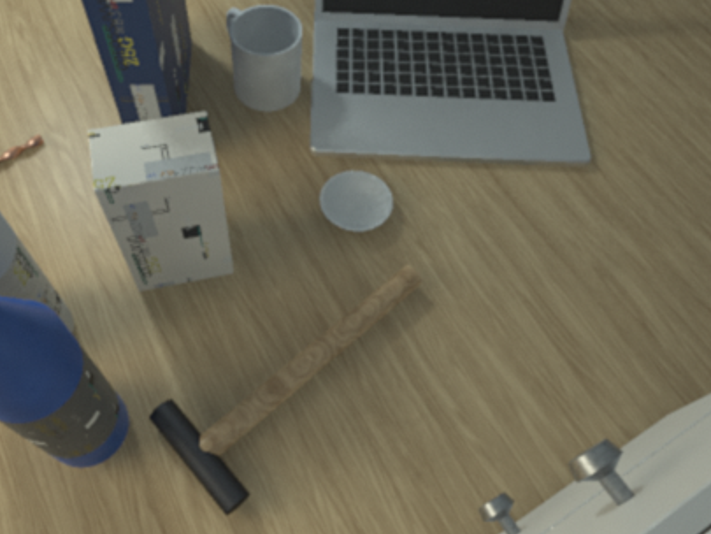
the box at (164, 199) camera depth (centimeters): 49.9
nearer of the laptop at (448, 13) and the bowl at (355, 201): bowl
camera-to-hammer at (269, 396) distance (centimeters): 55.2
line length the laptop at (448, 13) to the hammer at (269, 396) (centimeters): 55.1
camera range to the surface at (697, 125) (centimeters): 80.1
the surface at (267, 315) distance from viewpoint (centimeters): 61.8
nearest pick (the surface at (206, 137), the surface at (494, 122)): surface at (206, 137)
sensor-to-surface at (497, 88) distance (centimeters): 78.4
